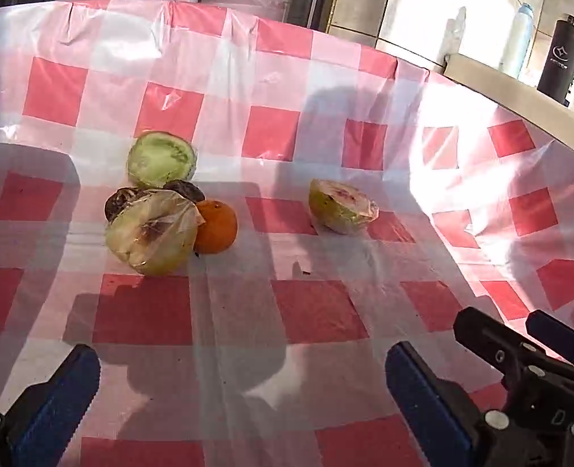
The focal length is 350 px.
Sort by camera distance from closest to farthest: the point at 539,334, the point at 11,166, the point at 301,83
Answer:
the point at 539,334
the point at 11,166
the point at 301,83

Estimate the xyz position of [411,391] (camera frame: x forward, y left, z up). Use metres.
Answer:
(0.091, -0.037, -0.045)

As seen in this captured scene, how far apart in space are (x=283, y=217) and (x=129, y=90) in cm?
17.9

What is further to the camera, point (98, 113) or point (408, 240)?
point (408, 240)

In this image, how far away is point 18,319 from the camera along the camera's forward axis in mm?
152

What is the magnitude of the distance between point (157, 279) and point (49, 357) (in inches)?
3.37

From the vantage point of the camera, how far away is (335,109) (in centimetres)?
35.7

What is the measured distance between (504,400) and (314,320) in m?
0.158

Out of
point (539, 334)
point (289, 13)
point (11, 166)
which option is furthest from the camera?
point (289, 13)

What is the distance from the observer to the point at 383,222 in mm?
356

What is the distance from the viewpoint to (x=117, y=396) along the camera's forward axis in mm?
141

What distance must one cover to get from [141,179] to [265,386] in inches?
7.58

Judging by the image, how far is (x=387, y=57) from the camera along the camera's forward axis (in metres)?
0.342

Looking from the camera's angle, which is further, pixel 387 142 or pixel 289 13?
pixel 289 13

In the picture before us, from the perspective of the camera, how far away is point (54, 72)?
23.0 centimetres

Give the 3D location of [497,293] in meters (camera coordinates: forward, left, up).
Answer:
(0.310, -0.218, -0.058)

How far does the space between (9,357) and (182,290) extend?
0.115m

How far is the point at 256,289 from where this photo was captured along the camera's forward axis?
23.0 centimetres

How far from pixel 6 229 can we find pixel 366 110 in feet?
1.197

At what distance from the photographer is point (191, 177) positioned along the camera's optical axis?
0.324 metres

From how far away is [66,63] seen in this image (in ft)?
0.760

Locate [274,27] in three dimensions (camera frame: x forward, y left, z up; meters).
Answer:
(0.293, 0.007, 0.195)

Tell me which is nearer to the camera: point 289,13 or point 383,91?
point 383,91
